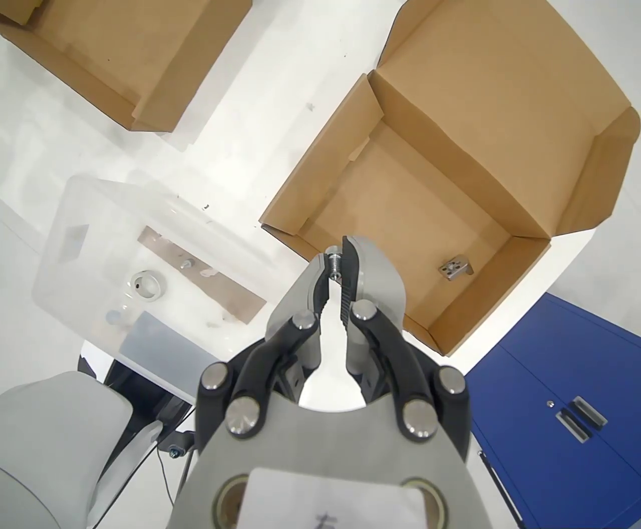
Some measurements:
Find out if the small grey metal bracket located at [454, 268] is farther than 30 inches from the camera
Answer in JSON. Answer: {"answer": false}
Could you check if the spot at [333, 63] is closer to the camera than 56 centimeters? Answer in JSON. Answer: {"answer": true}
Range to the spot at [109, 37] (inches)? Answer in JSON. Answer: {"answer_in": 11.4}
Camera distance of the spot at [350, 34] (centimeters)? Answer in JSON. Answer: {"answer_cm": 30.6}
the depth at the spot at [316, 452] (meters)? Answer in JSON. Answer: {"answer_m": 0.053}
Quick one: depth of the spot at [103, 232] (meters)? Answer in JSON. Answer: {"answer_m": 0.342}
